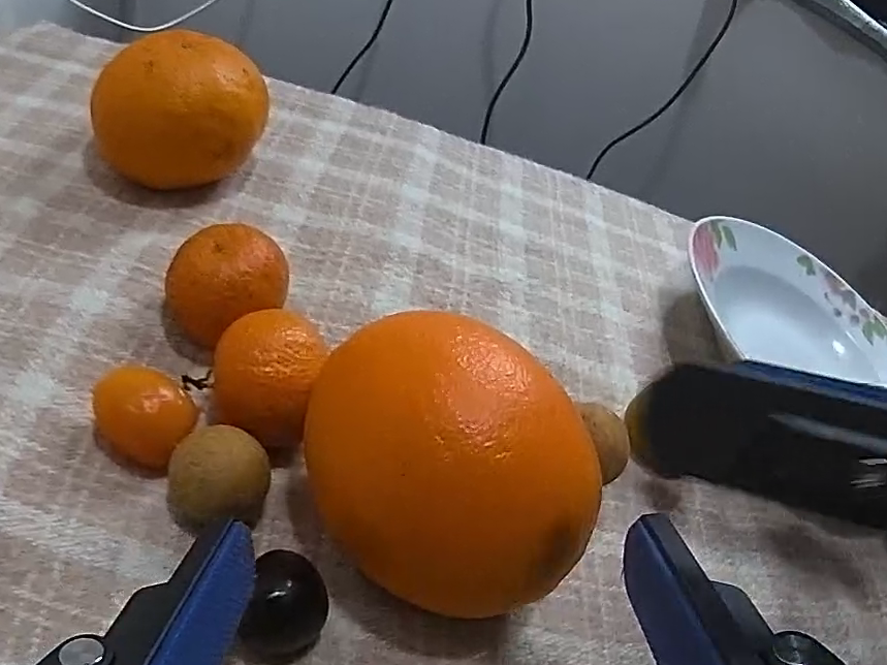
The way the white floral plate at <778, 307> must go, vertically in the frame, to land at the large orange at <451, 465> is down.
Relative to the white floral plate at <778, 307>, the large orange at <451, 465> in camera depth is closer.
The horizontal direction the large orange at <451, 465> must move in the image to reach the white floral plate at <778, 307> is right.
